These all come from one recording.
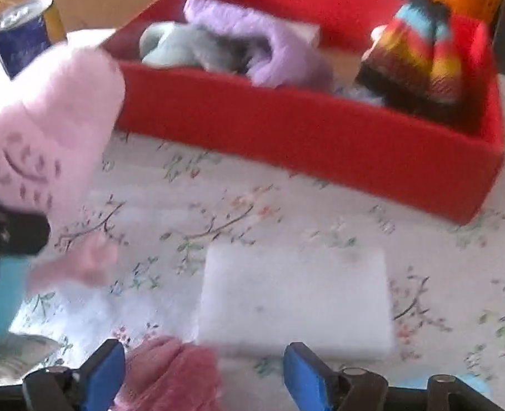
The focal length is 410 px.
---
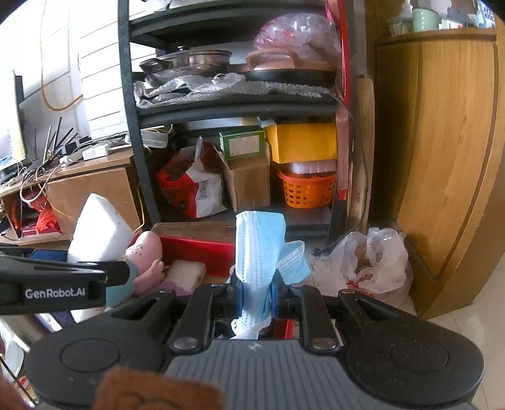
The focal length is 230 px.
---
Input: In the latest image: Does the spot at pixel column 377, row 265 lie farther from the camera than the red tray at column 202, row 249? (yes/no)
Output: Yes.
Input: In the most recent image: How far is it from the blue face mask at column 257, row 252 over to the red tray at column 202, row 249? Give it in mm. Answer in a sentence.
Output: The distance of the blue face mask at column 257, row 252 from the red tray at column 202, row 249 is about 252 mm.
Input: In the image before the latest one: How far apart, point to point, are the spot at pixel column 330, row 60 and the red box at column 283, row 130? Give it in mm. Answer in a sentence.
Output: The distance from the spot at pixel column 330, row 60 to the red box at column 283, row 130 is 152 mm.
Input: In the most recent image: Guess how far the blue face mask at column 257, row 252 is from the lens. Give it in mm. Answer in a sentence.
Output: From the lens, the blue face mask at column 257, row 252 is about 123 mm away.
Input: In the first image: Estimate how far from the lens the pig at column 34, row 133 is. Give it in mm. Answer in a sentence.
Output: The pig at column 34, row 133 appears at a camera distance of 144 mm.
